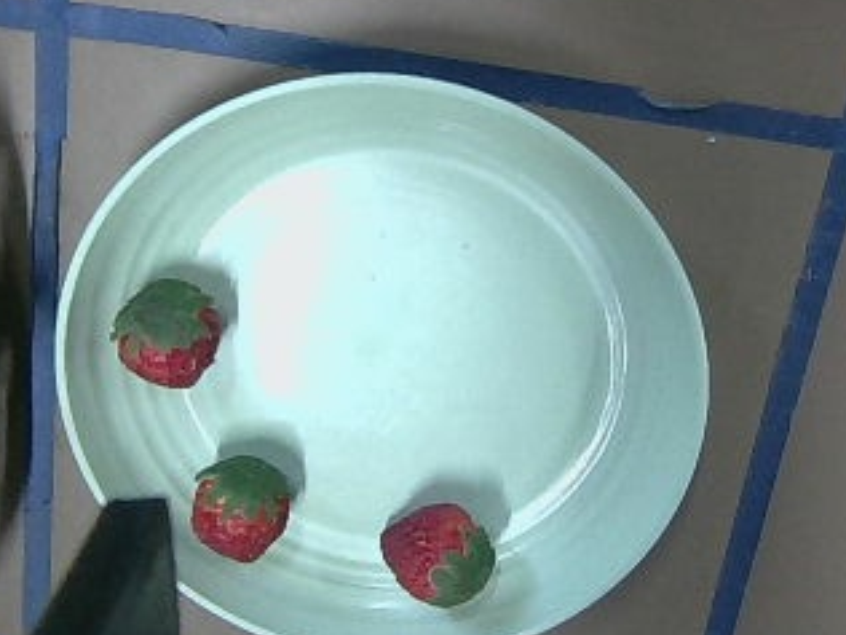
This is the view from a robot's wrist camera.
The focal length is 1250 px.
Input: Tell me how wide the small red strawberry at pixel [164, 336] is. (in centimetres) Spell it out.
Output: Three centimetres
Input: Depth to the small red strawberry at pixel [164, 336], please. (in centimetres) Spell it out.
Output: Thirty-seven centimetres
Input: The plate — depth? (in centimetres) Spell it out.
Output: Thirty-eight centimetres
